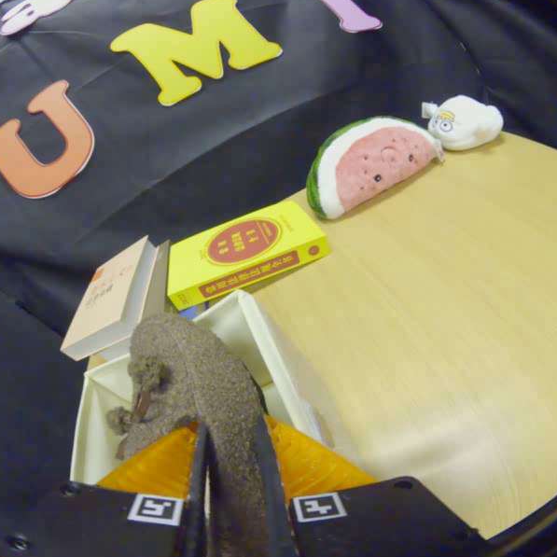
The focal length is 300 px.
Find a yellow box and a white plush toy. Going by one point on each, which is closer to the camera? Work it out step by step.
Yellow box: pixel (271, 241), depth ≈ 48.2 cm
White plush toy: pixel (457, 127), depth ≈ 41.6 cm
Comparison: 41.6 < 48.2
Answer: white plush toy
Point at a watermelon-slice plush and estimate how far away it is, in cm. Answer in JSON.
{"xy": [378, 150], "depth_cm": 44.2}
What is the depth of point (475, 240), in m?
0.338
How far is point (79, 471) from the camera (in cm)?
17.3
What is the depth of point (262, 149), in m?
0.697
